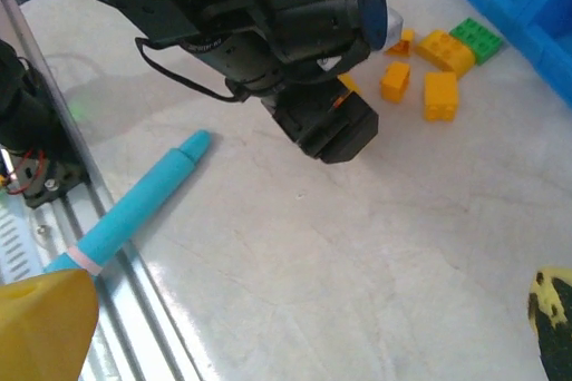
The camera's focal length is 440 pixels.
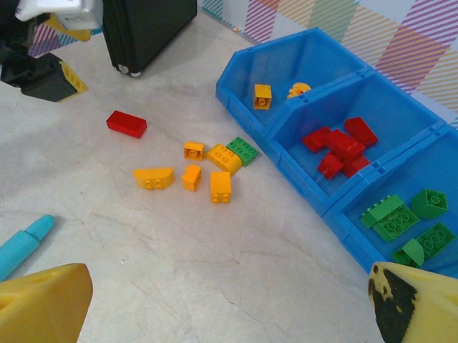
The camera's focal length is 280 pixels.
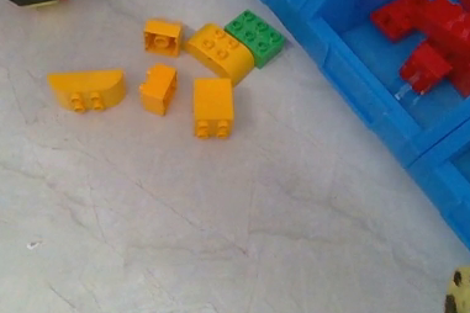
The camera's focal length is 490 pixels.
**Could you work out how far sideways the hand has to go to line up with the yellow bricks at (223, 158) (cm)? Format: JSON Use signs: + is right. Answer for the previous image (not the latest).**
{"right_cm": -0.7}

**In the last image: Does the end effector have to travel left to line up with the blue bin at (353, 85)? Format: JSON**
{"estimate": false}

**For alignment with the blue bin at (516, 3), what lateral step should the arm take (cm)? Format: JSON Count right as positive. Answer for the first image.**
{"right_cm": 20.9}

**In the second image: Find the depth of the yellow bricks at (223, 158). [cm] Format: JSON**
{"estimate_cm": 48.0}

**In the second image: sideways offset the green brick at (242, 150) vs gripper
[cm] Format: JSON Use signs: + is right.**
{"right_cm": 2.7}

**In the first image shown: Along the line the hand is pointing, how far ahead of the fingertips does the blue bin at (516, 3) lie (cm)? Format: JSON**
{"estimate_cm": 37.9}

